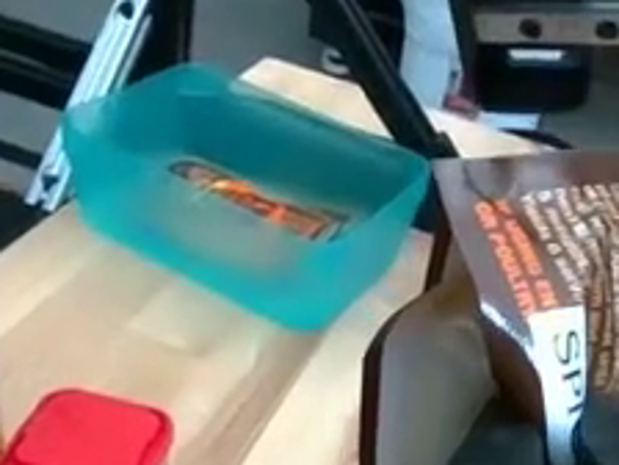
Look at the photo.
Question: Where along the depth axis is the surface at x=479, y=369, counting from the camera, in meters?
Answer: about 0.106 meters

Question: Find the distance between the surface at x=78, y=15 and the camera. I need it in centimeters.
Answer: about 280.5 centimeters

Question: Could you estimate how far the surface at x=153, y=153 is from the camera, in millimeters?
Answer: about 602 millimeters

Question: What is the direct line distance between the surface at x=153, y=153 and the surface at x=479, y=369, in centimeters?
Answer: about 51.5 centimeters

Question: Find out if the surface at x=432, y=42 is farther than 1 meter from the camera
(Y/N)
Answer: Y

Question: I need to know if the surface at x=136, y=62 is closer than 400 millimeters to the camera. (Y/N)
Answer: N

